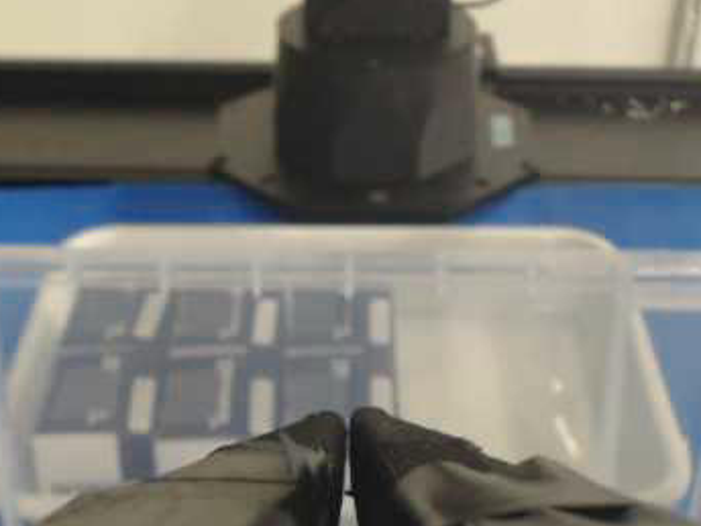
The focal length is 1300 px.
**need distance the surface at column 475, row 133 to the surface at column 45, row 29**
Looks like 1055 mm.

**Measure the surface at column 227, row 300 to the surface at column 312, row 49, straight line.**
They're about 342 mm apart.

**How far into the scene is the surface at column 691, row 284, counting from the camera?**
About 419 mm.

